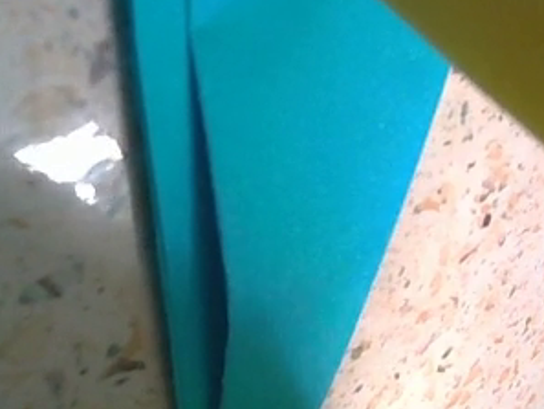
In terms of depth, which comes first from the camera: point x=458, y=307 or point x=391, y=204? The nearer one is point x=391, y=204.
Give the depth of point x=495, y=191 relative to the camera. Around 93mm.
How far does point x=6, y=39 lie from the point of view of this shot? 44mm from the camera.
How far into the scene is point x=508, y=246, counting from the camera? 103mm.
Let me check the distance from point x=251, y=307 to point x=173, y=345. About 9mm, straight-line.
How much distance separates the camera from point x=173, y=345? Close to 63mm.
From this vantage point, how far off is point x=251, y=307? Approximately 67mm.
